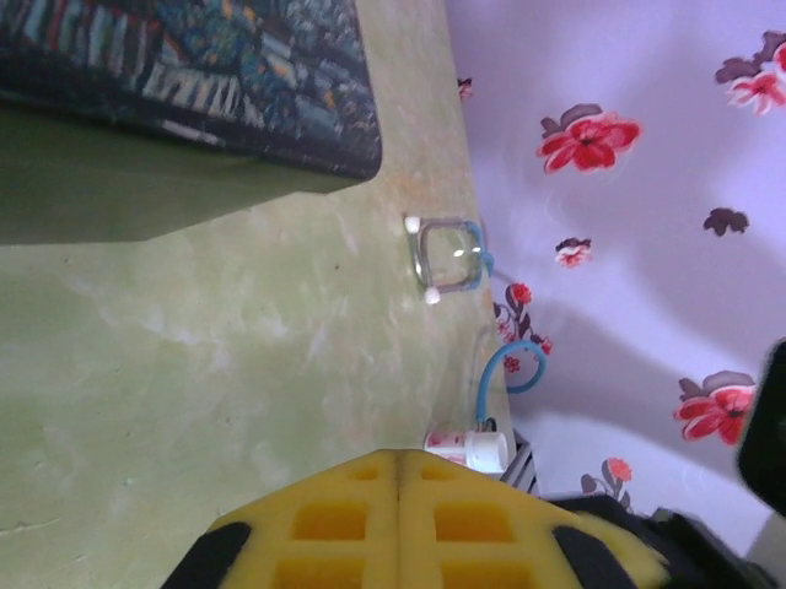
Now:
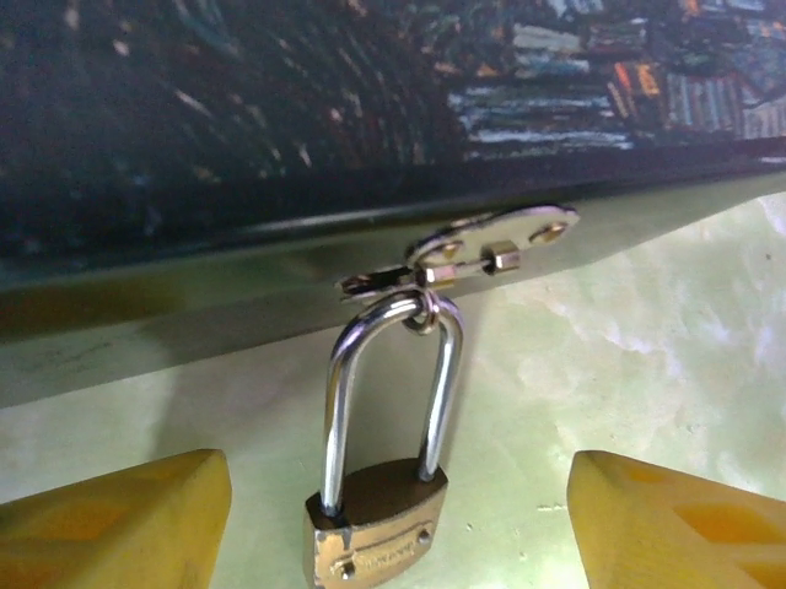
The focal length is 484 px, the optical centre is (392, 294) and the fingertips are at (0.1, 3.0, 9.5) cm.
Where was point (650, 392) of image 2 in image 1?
[189, 384]
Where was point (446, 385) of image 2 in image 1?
out of view
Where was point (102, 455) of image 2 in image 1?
out of view
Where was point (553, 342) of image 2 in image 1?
[60, 325]
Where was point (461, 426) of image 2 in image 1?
out of view
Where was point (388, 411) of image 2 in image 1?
out of view
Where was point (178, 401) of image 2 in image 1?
out of view
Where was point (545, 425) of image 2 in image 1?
[25, 424]
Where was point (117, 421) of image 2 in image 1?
out of view
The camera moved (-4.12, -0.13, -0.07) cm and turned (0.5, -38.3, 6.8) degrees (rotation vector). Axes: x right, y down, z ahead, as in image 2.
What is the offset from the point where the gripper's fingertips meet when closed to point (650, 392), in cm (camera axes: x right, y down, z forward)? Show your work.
Match in image 1: (189, 384)
Lens distortion: small
Corrected for the turn = (189, 384) rotated by (-0.5, 38.3, -6.8) degrees = (538, 388)
Disparity in x = 538 − 650 = -112 px
Pixels from centre = 538 − 392 = 146 px
Depth = (focal length × move right − pixels from centre × move ahead) ÷ disparity = (484 × (-4.12) − 146 × (-0.07)) ÷ (-112) = (-1994.08 − (-10.22)) ÷ (-112) = -1983.86 ÷ (-112) = 17.7 cm
Right of the camera = (x − centre x) × depth ÷ focal length = (650 − 392) × 17.7 ÷ 484 = 9.4 cm
Down from the camera = (y − centre y) × depth ÷ focal length = (392 − 294) × 17.7 ÷ 484 = 3.6 cm
From the fingertips = (right, down, depth) − fingertips = (9.4, 3.6, 17.7) − (0.1, 3.0, 9.5) = (9.3, 0.6, 8.2) cm
Would closing now pinch that exact spot? no
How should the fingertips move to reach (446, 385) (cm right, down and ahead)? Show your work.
Match in image 1: out of view, so can't triangulate
Depth ≈ 8.7 cm
Right of the camera = (x − centre x) × depth ÷ focal length = (446 − 392) × 8.7 ÷ 484 = 1.0 cm
Down from the camera = (y − centre y) × depth ÷ focal length = (385 − 294) × 8.7 ÷ 484 = 1.6 cm
From the fingertips = (right, down, depth) − fingertips = (1.0, 1.6, 8.7) − (0.1, 3.0, 9.5) = (0.9, -1.4, -0.8) cm
Would closing now pinch that exact spot? maybe
